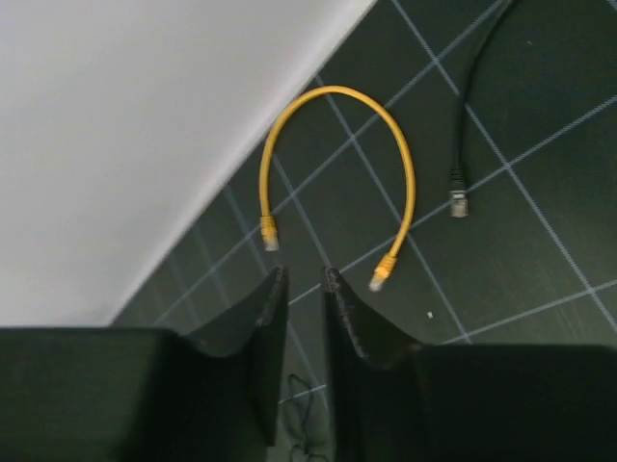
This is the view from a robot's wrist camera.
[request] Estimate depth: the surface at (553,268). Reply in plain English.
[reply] The estimated depth of the surface at (553,268) from the camera is 11.0 in.
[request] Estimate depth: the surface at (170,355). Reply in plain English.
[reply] The estimated depth of the surface at (170,355) from the camera is 1.3 in.
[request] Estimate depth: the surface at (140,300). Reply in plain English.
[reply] The estimated depth of the surface at (140,300) from the camera is 30.6 in.
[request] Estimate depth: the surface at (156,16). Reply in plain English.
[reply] The estimated depth of the surface at (156,16) from the camera is 10.9 in.
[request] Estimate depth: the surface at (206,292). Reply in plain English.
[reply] The estimated depth of the surface at (206,292) from the camera is 23.7 in.
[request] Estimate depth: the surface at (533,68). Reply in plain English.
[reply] The estimated depth of the surface at (533,68) from the camera is 10.6 in.
